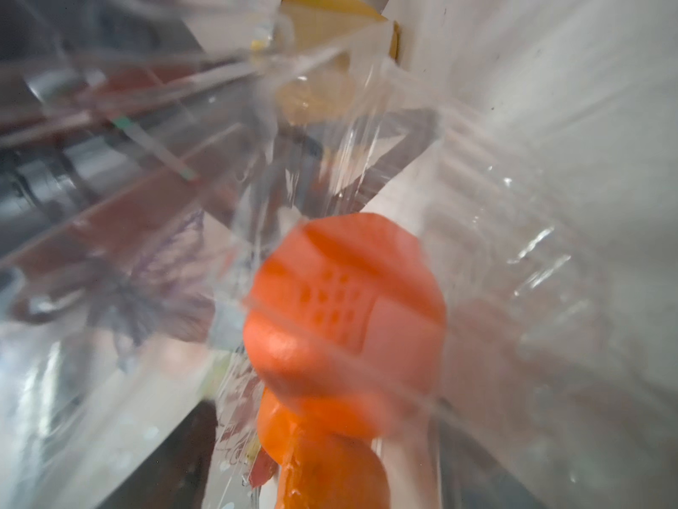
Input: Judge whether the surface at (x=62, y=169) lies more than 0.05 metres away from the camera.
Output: yep
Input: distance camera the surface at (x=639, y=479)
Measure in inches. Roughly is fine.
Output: 3 inches
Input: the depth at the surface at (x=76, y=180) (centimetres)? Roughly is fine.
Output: 10 centimetres
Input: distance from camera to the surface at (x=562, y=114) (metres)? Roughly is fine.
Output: 0.11 metres
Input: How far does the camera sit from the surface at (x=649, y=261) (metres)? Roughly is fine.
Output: 0.08 metres
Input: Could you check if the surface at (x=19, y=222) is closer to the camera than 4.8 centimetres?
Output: nope
